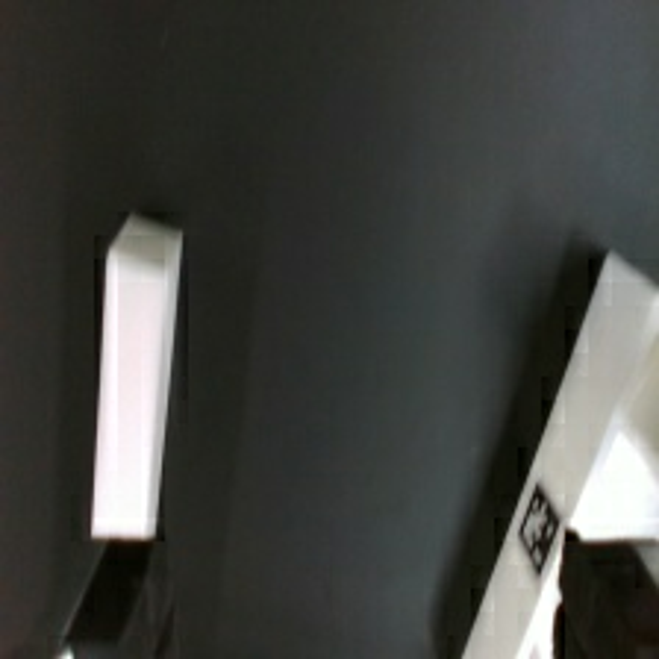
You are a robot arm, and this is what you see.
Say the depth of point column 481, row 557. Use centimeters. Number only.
24.9
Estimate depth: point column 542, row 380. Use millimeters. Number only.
231
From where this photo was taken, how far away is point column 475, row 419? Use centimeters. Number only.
23.1
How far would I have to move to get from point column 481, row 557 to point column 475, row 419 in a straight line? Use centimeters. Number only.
4.7
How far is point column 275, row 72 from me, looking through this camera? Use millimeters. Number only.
188
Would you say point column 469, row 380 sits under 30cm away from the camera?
yes
